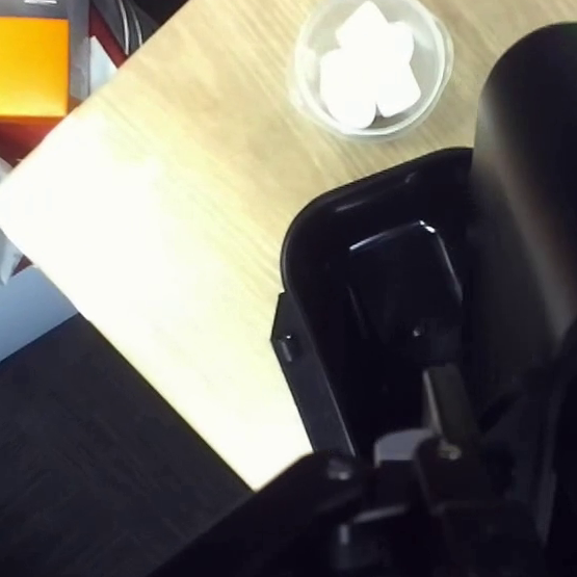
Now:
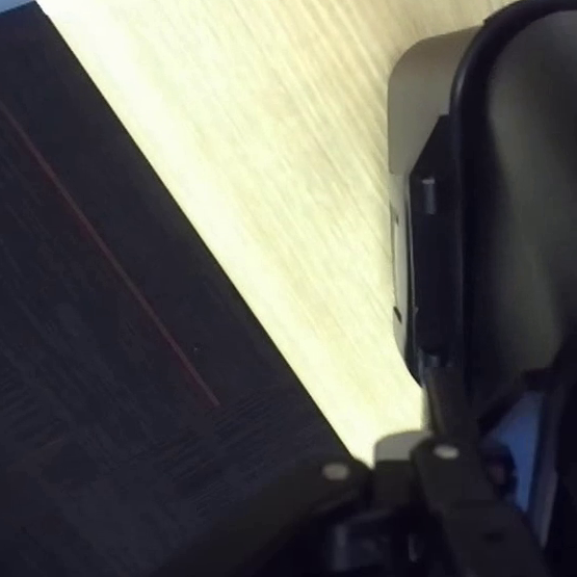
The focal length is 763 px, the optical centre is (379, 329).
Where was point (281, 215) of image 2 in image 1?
[275, 425]
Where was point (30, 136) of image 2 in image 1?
hidden
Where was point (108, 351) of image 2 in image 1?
hidden
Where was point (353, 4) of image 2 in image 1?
hidden
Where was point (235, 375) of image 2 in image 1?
hidden
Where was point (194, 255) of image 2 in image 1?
hidden
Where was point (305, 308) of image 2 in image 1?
hidden
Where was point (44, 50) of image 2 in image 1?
hidden
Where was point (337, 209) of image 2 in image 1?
hidden
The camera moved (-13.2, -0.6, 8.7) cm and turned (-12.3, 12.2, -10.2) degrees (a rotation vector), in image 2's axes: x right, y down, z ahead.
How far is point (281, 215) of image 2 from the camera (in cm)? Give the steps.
Match in image 1: (275, 425)
Lens distortion: small
Corrected for the turn = (275, 425) rotated by (12.3, -12.2, 10.2) degrees = (101, 225)
Parallax in x = 101 − 281 = -180 px
Pixels from centre = 101 − 379 = -278 px
Depth = (focal length × move right − pixels from centre × move ahead) / parallax = (763 × (-13.2) − (-278) × 8.7) / (-180) = (-10071.6 − (-2418.6)) / (-180) = -7653 / (-180) = 42.5 cm
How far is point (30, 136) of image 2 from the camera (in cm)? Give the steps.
Match in image 1: hidden, so can't triangulate
Estimated depth ≈ 105.0 cm
